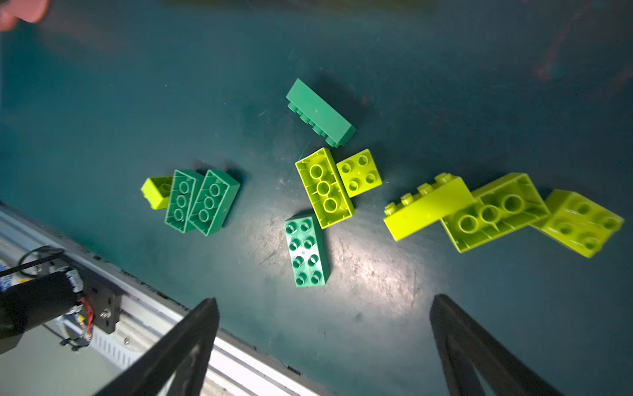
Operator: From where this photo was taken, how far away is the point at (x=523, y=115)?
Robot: Approx. 17.6 centimetres
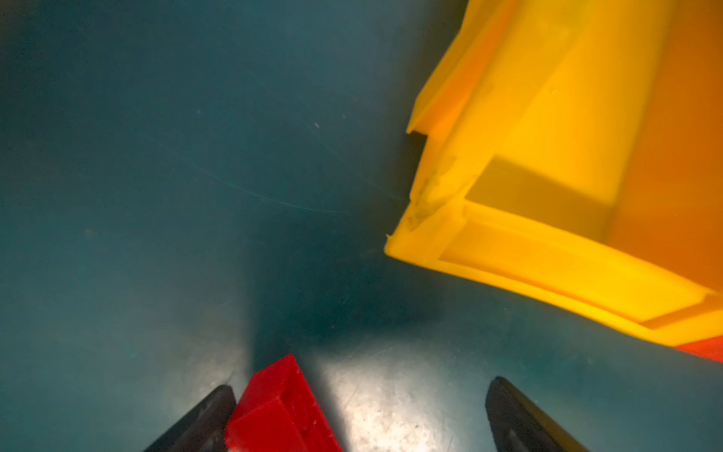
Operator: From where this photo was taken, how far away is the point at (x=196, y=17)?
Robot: Approx. 10.2 centimetres
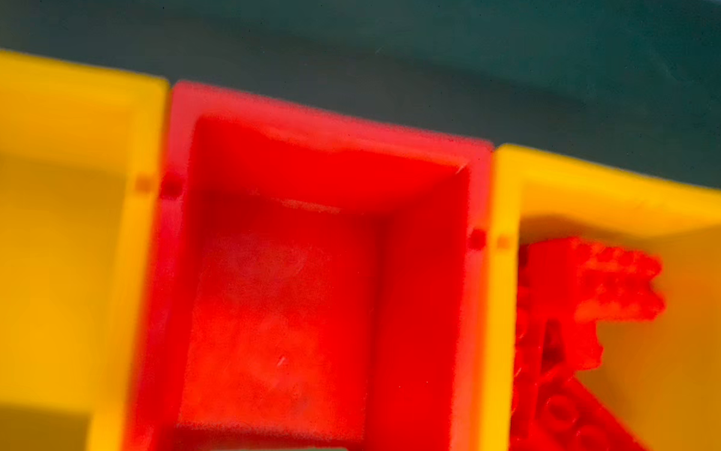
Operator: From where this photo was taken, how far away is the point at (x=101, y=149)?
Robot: Approx. 15.7 centimetres
